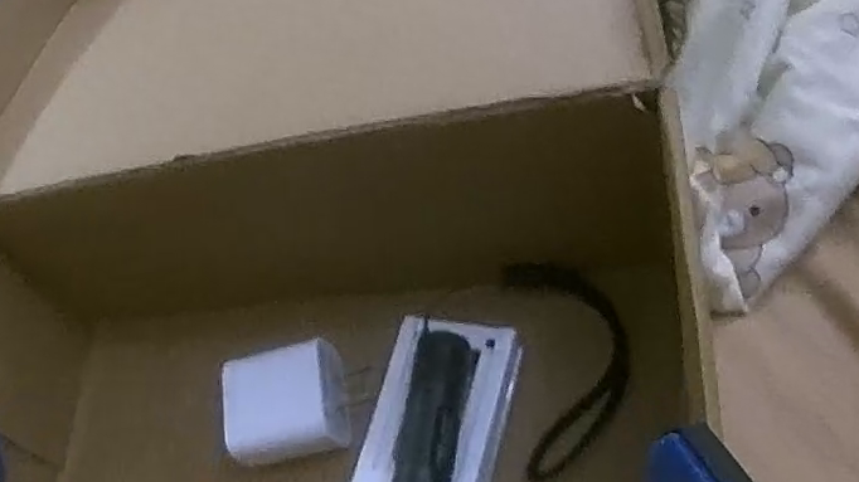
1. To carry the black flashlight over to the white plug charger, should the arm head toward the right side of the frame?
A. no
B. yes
A
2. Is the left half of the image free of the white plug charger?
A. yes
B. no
B
